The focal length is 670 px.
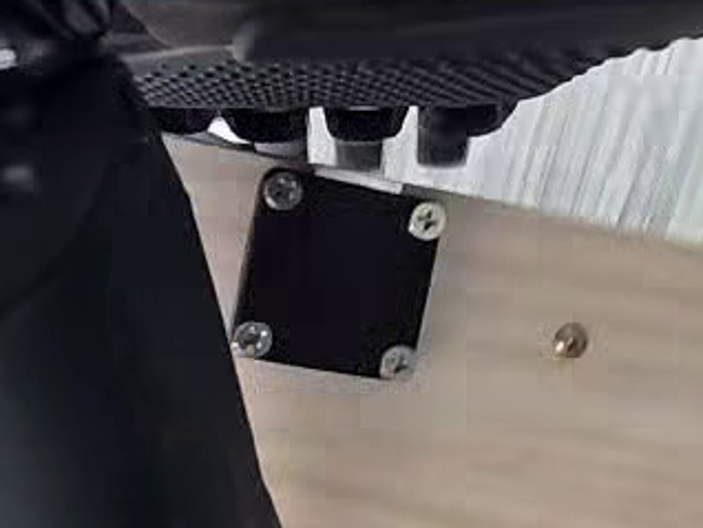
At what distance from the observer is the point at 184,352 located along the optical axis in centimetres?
5.9

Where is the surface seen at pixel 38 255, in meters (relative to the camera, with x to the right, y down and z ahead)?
(-0.022, -0.001, 0.046)

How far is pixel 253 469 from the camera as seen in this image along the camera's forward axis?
7.0cm

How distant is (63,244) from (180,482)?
2.2cm

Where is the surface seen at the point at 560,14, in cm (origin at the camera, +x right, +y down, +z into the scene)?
(1.6, -2.0, 5.5)

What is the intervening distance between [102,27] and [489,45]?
0.109 ft

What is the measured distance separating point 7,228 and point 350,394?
88 mm

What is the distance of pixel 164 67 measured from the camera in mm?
65

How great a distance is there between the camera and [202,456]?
5.8cm

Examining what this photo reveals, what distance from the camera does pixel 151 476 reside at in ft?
0.170

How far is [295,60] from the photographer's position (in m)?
0.061

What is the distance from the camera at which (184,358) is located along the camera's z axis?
59 millimetres

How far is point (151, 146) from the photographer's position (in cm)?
6.0

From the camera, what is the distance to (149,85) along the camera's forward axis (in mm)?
69

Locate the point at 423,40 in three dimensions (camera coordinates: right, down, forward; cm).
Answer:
(0.6, -1.9, 5.8)
